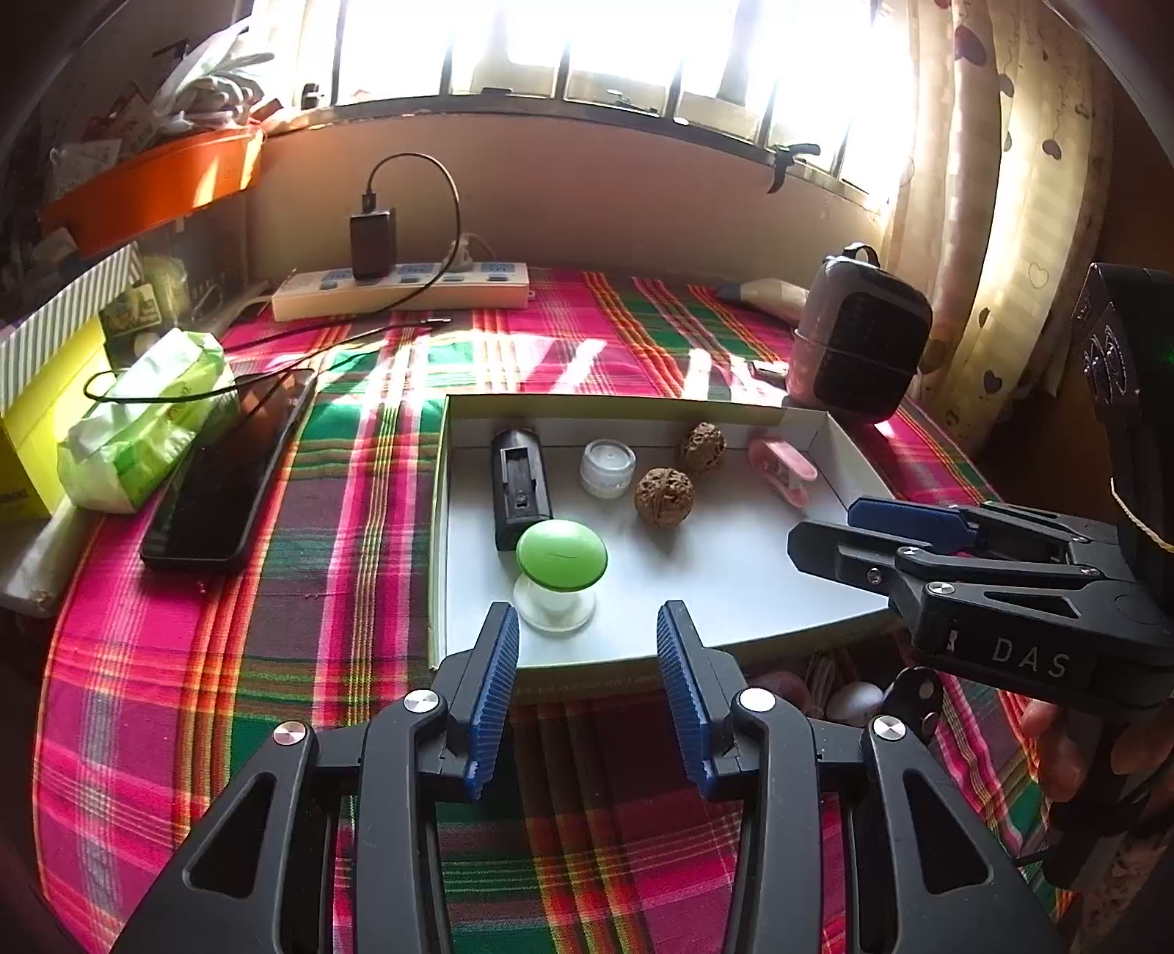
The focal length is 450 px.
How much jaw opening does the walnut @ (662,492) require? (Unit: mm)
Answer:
27 millimetres.
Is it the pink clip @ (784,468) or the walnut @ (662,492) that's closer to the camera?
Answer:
The walnut.
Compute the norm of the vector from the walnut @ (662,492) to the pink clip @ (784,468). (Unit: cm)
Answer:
8.9 centimetres.
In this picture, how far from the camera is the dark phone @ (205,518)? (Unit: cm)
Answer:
16.8 centimetres.
